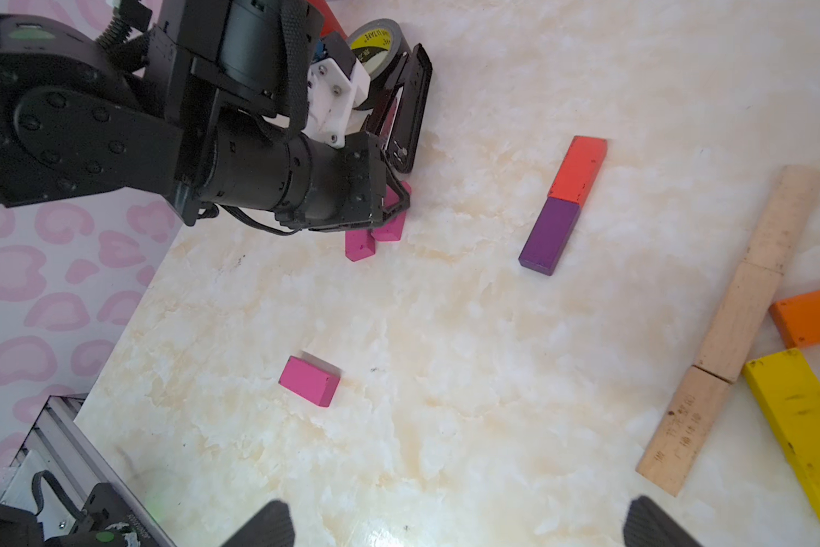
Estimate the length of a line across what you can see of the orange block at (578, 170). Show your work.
Physical size ≈ 6.0 cm
Opposite edges: (565, 200), (593, 138)
Size in pixels = √((593 − 565)² + (200 − 138)²) = 68 px
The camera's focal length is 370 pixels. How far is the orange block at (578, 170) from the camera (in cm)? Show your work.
Distance from the camera = focal length × physical size / size in pixels = 370 × 6.0 / 68 = 32.6 cm
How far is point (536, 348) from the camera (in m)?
0.300
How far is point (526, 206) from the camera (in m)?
0.344
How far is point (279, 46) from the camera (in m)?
0.206
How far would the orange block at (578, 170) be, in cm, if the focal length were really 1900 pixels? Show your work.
Distance from the camera = focal length × physical size / size in pixels = 1900 × 6.0 / 68 = 167.6 cm
